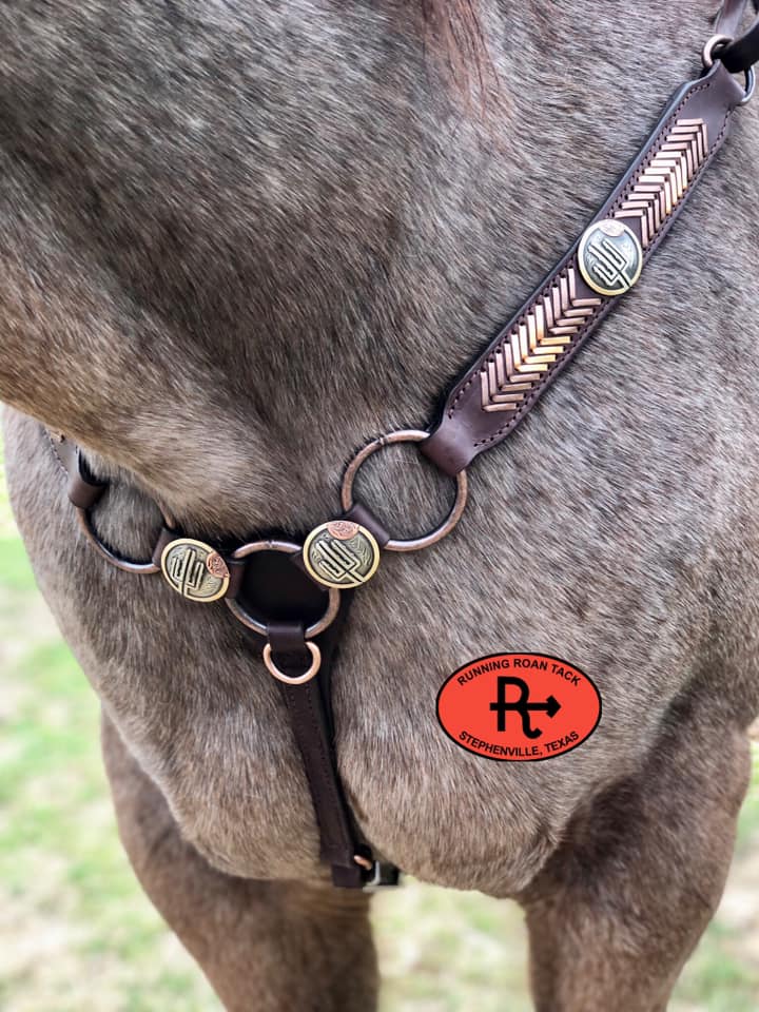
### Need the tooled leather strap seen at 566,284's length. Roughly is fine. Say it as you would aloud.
Twenty-seven centimetres

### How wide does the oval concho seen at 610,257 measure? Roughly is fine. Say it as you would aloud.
Four centimetres

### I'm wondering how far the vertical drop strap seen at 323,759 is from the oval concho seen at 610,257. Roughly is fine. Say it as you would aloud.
Thirty-four centimetres

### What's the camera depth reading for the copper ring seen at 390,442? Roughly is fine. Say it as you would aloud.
One hundred four centimetres

